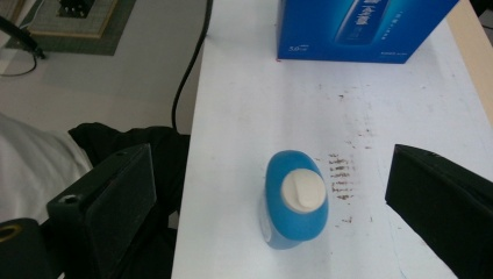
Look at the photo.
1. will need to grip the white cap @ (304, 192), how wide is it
About 0.032 metres.
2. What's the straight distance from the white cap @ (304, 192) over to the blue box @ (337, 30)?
About 0.339 metres.
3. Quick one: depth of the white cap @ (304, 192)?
About 0.178 metres.
